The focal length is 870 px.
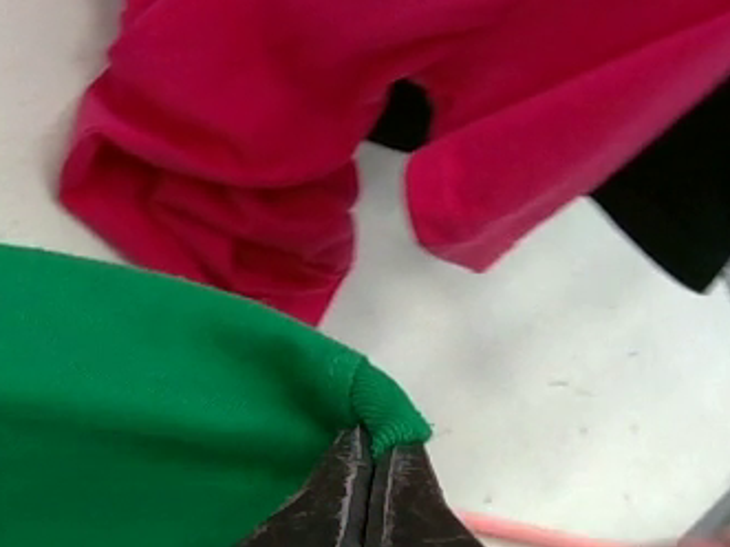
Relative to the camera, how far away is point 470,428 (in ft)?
1.688

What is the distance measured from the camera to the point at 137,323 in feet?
0.708

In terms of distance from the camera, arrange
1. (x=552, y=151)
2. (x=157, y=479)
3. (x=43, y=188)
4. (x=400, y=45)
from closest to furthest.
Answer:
(x=157, y=479) < (x=552, y=151) < (x=400, y=45) < (x=43, y=188)

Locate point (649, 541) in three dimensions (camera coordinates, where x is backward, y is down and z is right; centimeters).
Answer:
(-57.0, 18.3, 19.5)

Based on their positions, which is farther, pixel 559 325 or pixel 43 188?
pixel 559 325

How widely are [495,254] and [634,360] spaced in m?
0.291

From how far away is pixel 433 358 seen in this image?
1.694ft

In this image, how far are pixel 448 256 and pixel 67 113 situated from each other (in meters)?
0.214

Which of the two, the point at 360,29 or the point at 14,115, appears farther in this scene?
the point at 14,115

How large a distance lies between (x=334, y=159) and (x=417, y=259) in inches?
5.04

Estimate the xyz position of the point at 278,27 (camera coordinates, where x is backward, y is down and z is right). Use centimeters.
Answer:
(-42.5, -11.6, -4.0)

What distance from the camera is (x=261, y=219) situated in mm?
430

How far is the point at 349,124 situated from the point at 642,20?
162 millimetres

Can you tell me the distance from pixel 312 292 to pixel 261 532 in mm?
374

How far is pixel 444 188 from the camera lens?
0.327 metres

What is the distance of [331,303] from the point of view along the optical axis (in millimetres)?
489

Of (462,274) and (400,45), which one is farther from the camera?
(462,274)

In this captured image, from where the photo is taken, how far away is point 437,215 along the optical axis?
328mm

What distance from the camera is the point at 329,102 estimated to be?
418mm

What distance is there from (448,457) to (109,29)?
297 mm

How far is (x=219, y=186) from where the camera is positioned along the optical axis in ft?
1.418

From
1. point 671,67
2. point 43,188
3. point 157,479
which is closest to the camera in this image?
point 157,479

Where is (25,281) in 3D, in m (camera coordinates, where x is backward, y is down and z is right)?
(-0.220, 0.002, -0.084)
